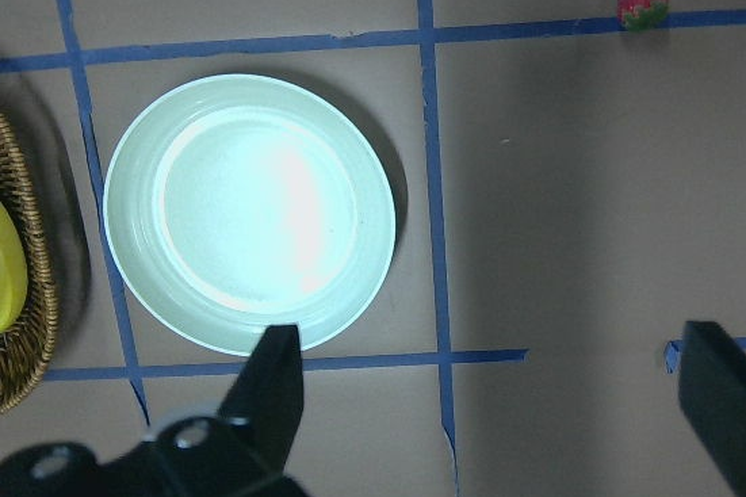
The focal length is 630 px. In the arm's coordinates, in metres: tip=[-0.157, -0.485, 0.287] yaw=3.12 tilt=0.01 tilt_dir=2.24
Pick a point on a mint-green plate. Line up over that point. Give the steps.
Mint-green plate: at (248, 205)
Where the gripper would land: (466, 155)
Error right in the image ≈ -0.154 m
Error up in the image ≈ -0.031 m
Image right, in the arm's axes = (cos(yaw), sin(yaw)) = (cos(3.12), sin(3.12)) = (-1.000, 0.022)
Image up, in the arm's axes = (-sin(yaw), cos(yaw)) = (-0.022, -1.000)
Move = error right × image right + error up × image up = -0.154 × (-1.000, 0.022) + (-0.031) × (-0.022, -1.000) = (0.155, 0.028) m
Target = tip + move = (-0.157, -0.485) + (0.155, 0.028) = (-0.002, -0.457) m
Distance to move = √(0.155² + 0.028²) = 0.158 m
Lined up before moving (within 0.02 m)? 0.158 ≥ 0.02, so no
